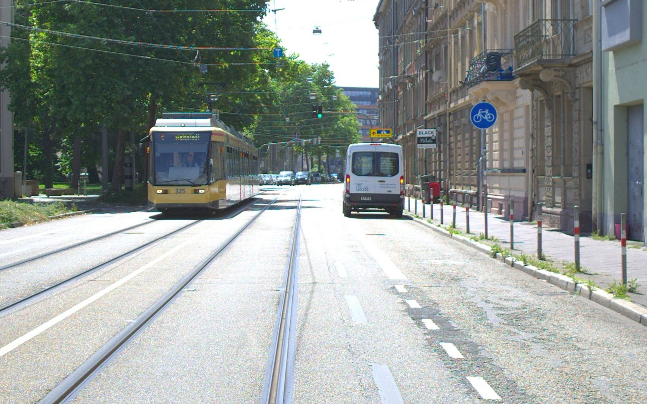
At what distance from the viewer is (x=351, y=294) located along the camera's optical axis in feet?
55.1

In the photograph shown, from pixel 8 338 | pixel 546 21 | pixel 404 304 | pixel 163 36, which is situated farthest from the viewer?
pixel 163 36

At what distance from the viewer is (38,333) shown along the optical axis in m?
12.4

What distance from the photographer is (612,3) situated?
28594 mm

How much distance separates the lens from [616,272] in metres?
19.3

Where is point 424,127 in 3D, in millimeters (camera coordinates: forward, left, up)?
(78660, -5996, 4386)

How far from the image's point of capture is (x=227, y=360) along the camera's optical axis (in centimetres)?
1092

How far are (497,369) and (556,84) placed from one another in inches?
979

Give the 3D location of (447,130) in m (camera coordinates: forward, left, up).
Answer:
(63.93, -5.95, 3.41)

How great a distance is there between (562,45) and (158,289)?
2010 centimetres

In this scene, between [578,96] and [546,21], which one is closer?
[578,96]

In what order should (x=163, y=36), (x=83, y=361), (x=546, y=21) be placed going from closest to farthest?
(x=83, y=361), (x=546, y=21), (x=163, y=36)

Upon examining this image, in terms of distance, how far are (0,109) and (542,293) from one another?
49.0 m

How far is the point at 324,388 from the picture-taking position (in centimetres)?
946

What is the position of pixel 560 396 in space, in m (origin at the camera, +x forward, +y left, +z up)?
(9.34, -1.67, -1.36)

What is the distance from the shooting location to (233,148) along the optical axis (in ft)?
148

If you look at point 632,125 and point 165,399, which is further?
point 632,125

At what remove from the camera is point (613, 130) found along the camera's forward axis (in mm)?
28745

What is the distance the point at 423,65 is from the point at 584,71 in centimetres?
4768

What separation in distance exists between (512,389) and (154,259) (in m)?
14.0

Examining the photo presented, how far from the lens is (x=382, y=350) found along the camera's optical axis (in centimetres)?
1161

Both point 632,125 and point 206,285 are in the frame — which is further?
point 632,125

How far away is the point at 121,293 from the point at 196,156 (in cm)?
3401
